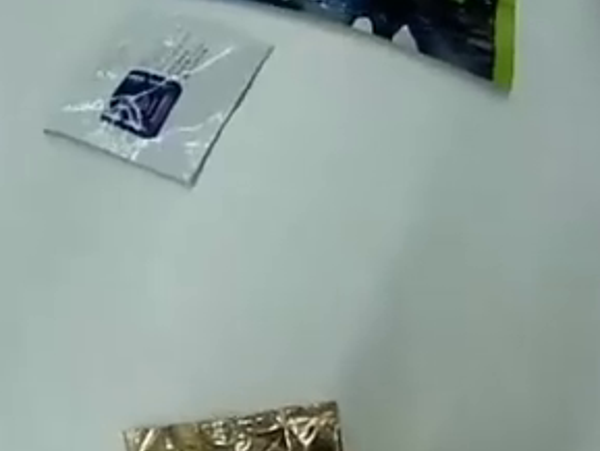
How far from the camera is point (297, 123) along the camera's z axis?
0.136 metres

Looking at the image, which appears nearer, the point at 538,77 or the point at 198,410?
the point at 198,410

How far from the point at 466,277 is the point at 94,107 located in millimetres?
130

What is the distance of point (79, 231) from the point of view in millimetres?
118

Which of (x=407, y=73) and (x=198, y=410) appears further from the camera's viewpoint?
(x=407, y=73)

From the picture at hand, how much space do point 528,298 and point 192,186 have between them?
109mm

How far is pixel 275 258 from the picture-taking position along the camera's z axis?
0.118 metres

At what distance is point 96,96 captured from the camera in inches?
5.33

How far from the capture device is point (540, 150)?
0.473ft

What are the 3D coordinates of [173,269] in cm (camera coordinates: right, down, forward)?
(-3.4, 1.1, 11.5)

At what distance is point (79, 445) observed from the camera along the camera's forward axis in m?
0.095

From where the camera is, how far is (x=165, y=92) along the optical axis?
137 mm

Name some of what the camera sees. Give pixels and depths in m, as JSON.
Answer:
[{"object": "blue logo", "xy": [160, 94], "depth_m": 0.137}]

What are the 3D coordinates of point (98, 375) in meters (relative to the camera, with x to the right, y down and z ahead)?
(-0.053, 0.038, 0.103)

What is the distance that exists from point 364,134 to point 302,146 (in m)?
0.020

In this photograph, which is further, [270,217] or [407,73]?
[407,73]

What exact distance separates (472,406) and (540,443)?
3.1cm

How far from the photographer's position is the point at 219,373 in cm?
10.6
